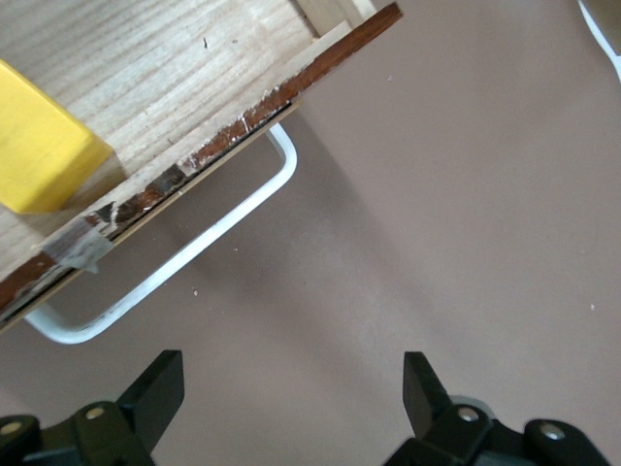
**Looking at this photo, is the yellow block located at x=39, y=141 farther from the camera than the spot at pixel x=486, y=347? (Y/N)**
N

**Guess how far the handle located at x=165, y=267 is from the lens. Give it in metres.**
0.230 m

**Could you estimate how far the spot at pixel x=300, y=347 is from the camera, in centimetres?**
37.5 cm

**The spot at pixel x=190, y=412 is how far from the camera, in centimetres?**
34.6 cm

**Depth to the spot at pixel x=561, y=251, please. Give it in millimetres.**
463 mm

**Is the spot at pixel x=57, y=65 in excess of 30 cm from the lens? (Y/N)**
N

